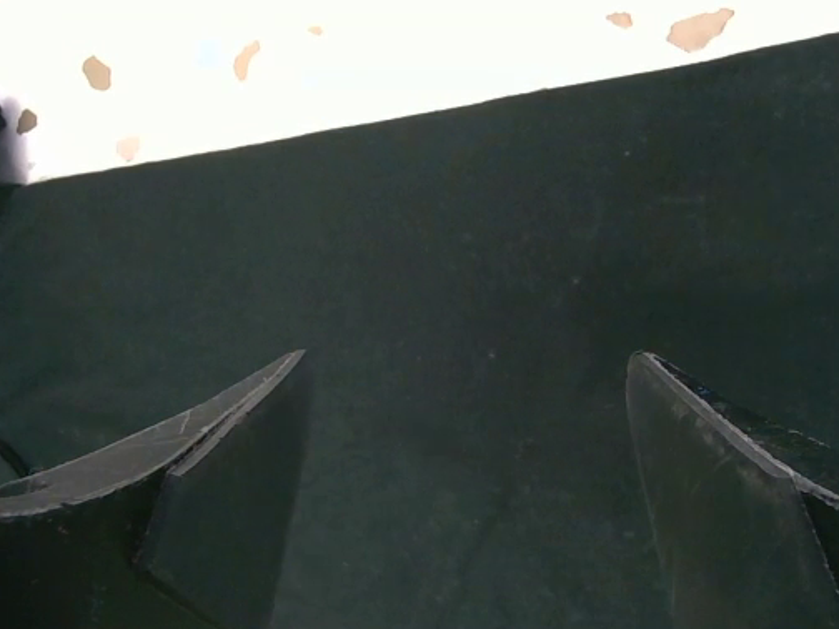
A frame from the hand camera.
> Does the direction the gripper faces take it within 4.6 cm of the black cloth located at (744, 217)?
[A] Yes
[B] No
[B]
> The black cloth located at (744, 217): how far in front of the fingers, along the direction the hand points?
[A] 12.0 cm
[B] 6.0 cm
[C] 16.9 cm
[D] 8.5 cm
[B]
